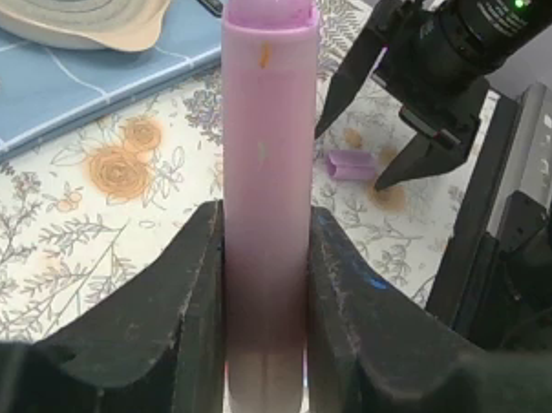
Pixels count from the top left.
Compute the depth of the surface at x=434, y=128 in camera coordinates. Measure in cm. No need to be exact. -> 50 cm.
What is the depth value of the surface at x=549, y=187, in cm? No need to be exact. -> 69 cm.
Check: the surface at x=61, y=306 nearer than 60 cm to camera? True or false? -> True.
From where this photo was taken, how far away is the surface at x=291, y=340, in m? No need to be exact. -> 0.12 m.
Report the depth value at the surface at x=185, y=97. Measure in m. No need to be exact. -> 0.55 m.
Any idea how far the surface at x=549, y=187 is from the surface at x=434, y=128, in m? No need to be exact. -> 0.25 m.
